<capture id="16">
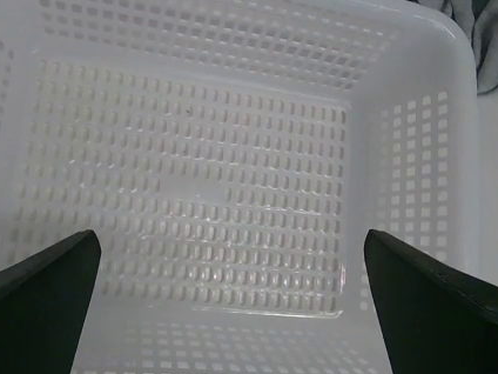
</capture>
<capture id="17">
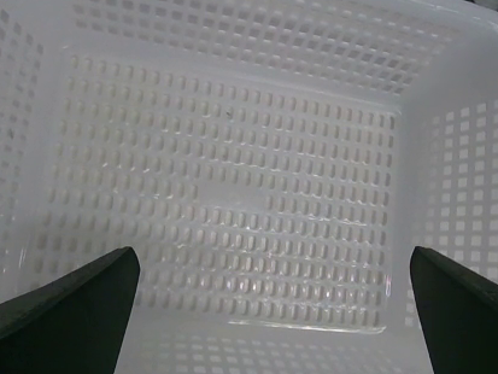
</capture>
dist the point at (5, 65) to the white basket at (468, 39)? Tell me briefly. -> That's roughly 292 millimeters.
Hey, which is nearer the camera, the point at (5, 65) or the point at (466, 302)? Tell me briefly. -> The point at (466, 302).
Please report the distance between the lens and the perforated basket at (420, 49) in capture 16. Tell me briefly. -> Depth: 335 millimeters.
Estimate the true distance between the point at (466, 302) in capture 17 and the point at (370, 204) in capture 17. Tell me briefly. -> They're about 274 millimeters apart.
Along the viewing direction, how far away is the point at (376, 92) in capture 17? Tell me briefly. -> It's about 376 millimeters away.
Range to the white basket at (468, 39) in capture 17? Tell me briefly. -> I'd estimate 308 millimeters.
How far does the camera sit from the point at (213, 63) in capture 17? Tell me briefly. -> 355 millimeters.
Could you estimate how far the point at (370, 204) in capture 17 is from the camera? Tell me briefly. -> About 373 millimeters.
